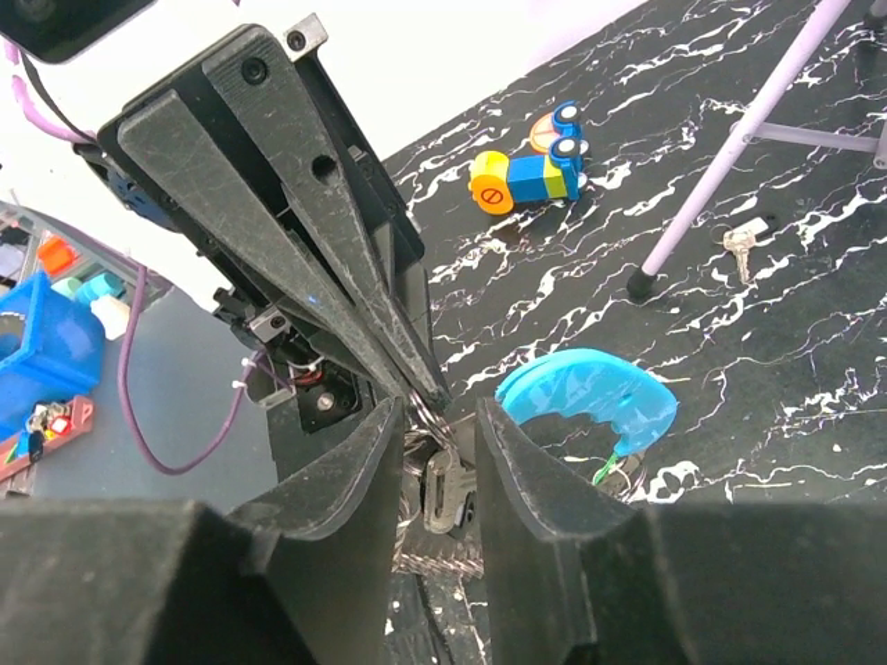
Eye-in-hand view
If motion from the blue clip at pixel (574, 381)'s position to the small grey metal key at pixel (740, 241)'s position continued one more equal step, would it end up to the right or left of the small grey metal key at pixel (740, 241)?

right

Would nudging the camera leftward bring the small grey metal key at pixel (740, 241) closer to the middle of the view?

no

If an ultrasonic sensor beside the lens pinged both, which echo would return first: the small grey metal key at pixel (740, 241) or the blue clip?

the blue clip

